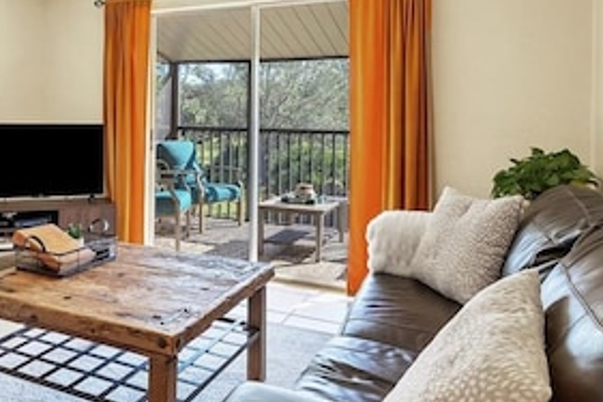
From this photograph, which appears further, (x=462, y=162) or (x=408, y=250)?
(x=462, y=162)

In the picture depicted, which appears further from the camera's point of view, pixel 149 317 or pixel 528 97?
pixel 528 97

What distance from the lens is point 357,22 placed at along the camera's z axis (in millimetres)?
3818

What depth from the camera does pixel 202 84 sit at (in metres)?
4.56

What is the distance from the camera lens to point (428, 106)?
3799 mm

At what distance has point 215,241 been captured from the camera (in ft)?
16.1

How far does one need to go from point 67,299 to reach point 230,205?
2.97 metres

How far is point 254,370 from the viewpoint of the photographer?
265 cm

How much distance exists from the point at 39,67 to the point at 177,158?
1.48 m

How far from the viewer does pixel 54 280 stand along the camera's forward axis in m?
2.21

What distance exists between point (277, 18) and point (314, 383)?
9.98ft

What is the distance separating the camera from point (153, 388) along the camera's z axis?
1.84 meters

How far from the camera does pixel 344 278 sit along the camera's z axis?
4376 mm

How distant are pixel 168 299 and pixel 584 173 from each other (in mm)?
2107

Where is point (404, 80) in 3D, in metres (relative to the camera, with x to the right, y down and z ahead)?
(0.59, -0.76, 3.77)

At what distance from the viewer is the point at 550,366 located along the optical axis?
126cm

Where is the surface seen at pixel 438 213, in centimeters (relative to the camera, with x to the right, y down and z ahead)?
(57, 4, 285)

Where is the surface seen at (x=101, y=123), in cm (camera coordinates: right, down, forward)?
(-162, -62, 445)

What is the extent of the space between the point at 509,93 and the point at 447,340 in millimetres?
2677

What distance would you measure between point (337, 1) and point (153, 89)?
154cm

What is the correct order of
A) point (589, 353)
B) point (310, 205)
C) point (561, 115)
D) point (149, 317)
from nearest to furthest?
point (589, 353) < point (149, 317) < point (561, 115) < point (310, 205)

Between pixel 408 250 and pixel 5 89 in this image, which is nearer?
pixel 408 250

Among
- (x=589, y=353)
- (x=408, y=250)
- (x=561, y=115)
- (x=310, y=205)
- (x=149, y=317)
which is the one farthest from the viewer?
(x=310, y=205)
